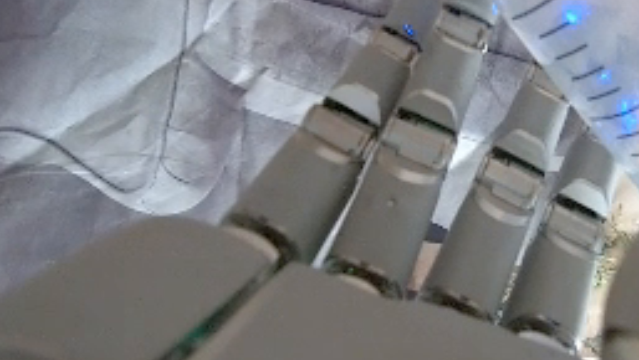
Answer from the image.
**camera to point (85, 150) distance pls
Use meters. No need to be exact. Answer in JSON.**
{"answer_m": 0.60}

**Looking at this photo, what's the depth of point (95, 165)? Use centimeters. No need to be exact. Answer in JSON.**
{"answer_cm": 59}

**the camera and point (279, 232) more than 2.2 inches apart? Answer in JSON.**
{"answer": true}

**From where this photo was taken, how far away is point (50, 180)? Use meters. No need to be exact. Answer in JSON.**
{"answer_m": 0.60}

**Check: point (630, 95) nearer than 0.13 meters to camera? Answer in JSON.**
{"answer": true}

